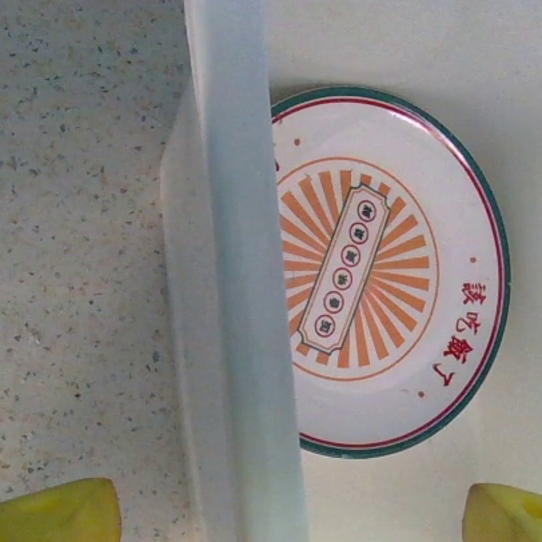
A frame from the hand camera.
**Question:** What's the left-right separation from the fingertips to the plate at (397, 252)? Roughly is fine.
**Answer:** It's 2 in right.

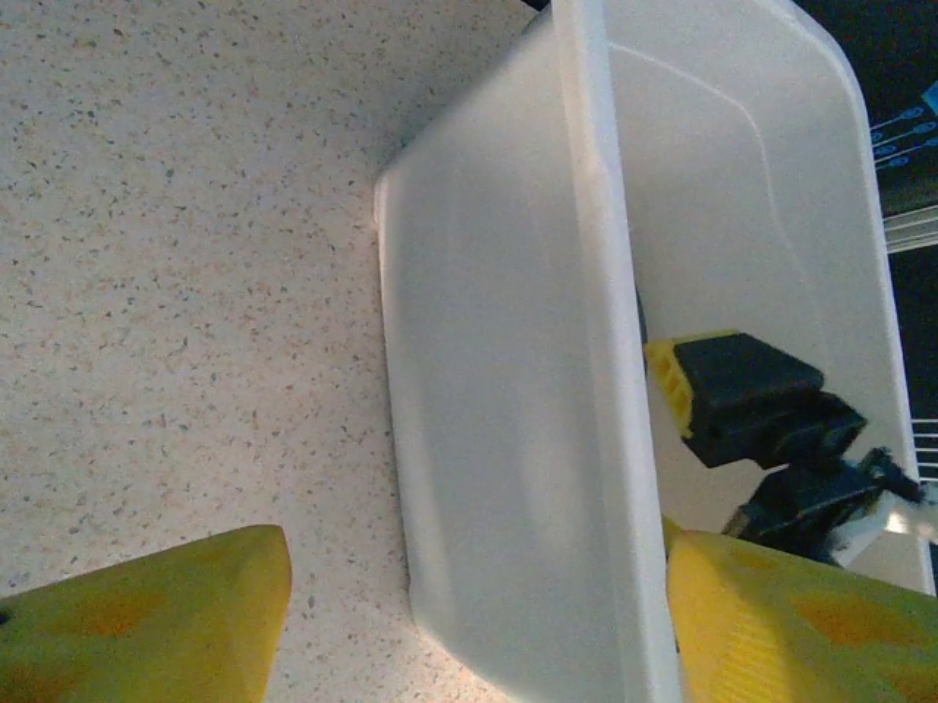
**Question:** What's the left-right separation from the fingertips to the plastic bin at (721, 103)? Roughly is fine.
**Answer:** It's 5 in right.

